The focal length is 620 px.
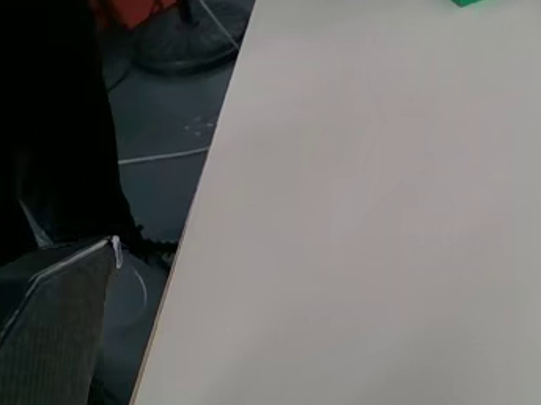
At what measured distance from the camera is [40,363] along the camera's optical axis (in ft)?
0.240

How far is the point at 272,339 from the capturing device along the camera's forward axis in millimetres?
256

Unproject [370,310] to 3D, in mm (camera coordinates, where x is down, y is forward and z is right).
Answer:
(45, 259, 42)

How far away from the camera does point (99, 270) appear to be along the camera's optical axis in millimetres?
97

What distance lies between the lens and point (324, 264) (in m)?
0.281

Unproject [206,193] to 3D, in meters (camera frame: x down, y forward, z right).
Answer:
(-0.005, 0.327, -0.033)

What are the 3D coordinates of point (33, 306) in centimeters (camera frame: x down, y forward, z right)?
(1.2, 7.2, -2.7)

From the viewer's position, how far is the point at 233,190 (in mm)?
328

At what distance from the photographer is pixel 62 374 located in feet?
0.260

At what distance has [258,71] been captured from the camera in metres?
0.408

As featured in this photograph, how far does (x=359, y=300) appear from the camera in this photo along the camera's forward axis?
26.3 centimetres

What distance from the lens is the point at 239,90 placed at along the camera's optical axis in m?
0.396
